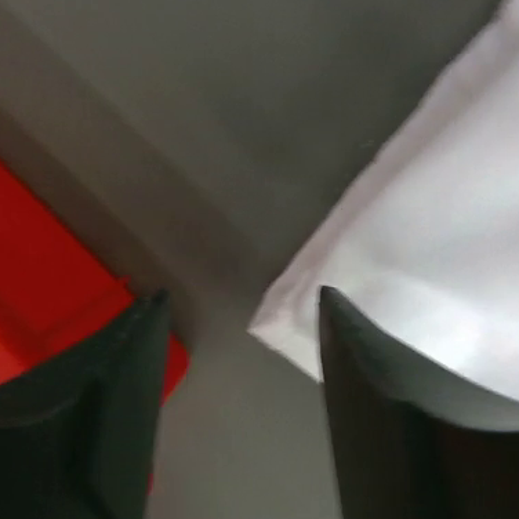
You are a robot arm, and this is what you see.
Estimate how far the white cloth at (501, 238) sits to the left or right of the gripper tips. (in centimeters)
7.8 centimeters to the right
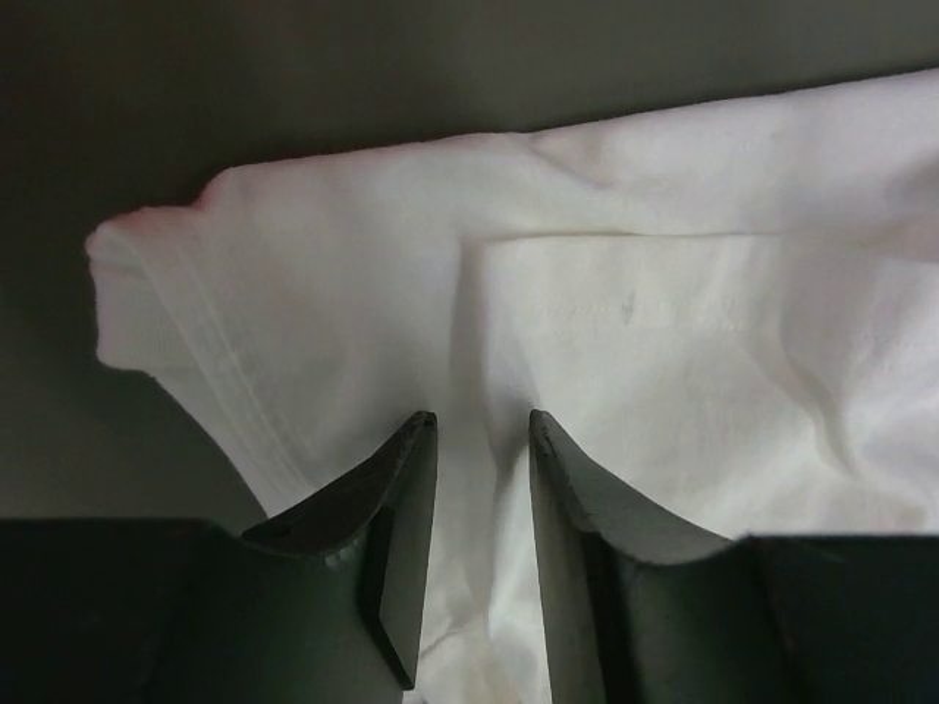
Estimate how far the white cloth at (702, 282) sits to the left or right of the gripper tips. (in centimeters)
5.8 centimeters to the right
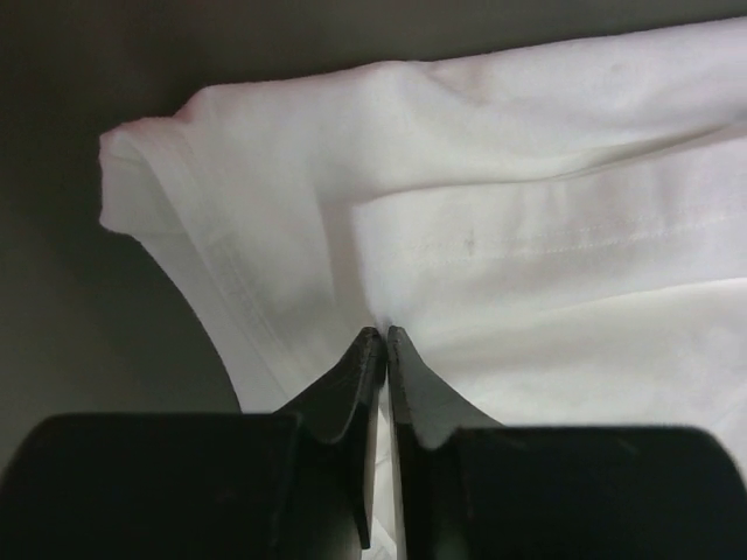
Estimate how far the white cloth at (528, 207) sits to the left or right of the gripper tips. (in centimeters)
4.9 centimeters to the right
